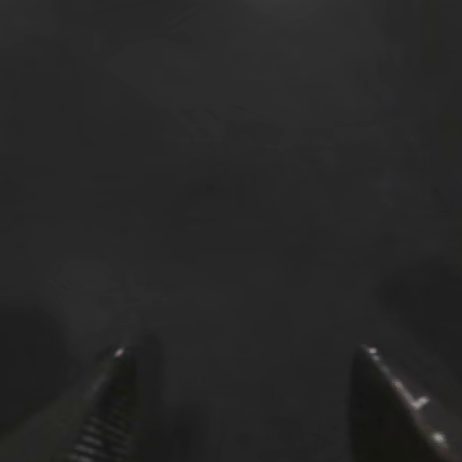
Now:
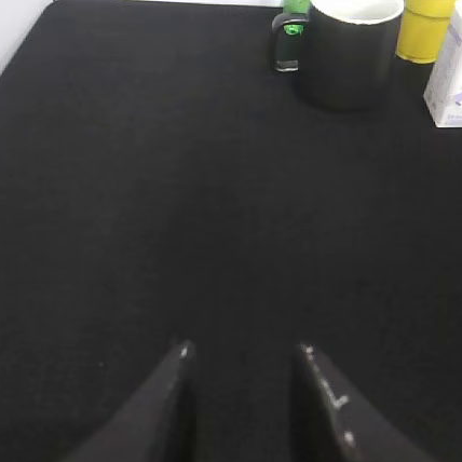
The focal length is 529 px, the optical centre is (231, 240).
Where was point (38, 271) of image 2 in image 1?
out of view
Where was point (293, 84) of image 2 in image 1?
out of view
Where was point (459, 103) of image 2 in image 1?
out of view
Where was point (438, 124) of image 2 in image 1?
out of view
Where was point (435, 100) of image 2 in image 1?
out of view
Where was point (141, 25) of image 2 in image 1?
out of view
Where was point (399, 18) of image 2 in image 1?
out of view
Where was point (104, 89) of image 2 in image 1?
out of view
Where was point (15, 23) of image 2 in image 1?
out of view
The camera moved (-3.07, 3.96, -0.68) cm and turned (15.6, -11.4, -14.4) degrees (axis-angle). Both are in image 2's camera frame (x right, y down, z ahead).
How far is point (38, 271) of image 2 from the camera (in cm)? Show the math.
In image 1: out of view, so can't triangulate
Depth by eye ~ 35.2 cm
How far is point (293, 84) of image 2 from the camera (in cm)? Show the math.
In image 1: out of view, so can't triangulate
Depth by eye ~ 50.9 cm
